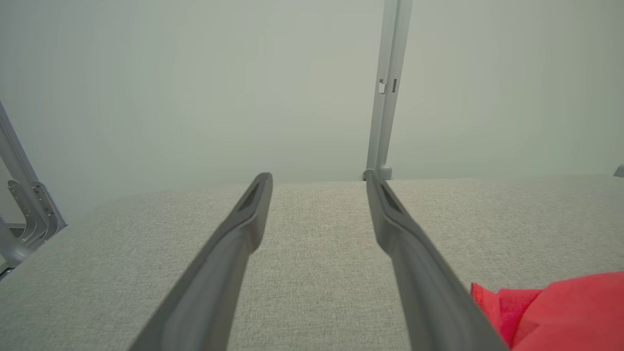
Relative to the camera, pixel (314,34) is deeper than pixel (490,180) by 13 centimetres.
Comparing pixel (146,315) and pixel (227,46), the smaller distance from the camera belongs to pixel (146,315).
Pixel (146,315) and pixel (227,46) are 56 centimetres apart.
